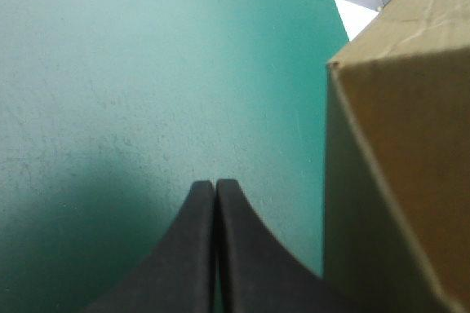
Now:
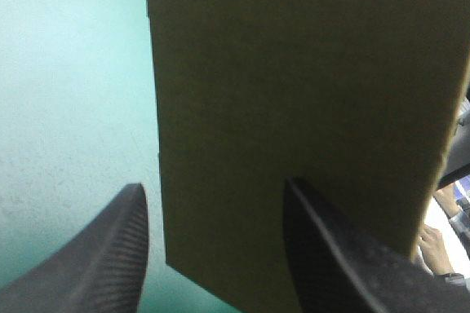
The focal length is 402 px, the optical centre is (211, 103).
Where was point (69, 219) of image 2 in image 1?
[166, 171]
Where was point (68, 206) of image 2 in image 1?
[167, 159]
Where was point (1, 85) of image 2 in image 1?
[128, 32]
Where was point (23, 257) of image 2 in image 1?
[126, 195]
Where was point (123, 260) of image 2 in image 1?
on the gripper
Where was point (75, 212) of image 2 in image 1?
[172, 166]
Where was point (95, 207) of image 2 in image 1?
[188, 166]
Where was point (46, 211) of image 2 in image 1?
[149, 159]
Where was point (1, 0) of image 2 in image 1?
out of view
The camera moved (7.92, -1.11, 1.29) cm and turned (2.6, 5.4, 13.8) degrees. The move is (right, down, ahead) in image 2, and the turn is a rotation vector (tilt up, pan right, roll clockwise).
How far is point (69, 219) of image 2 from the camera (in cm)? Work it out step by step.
In image 1: (166, 171)
Lens distortion: small
With the camera's turn undone = (166, 171) rotated by (-2.6, -5.4, -13.8) degrees = (147, 204)
Parallax in x = 147 − 69 = 78 px
Pixels from centre = 147 − 211 = -64 px
Depth = (focal length × move right − pixels from centre × move ahead) / parallax = (402 × 7.92 − (-64) × 1.29) / 78 = (3183.84 − (-82.56)) / 78 = 3266.4 / 78 = 41.9 cm
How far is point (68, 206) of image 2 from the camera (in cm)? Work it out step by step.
In image 1: (167, 159)
Lens distortion: small
With the camera's turn undone = (167, 159) rotated by (-2.6, -5.4, -13.8) degrees = (145, 192)
Parallax in x = 145 − 68 = 77 px
Pixels from centre = 145 − 211 = -66 px
Depth = (focal length × move right − pixels from centre × move ahead) / parallax = (402 × 7.92 − (-66) × 1.29) / 77 = (3183.84 − (-85.14)) / 77 = 3268.98 / 77 = 42.5 cm
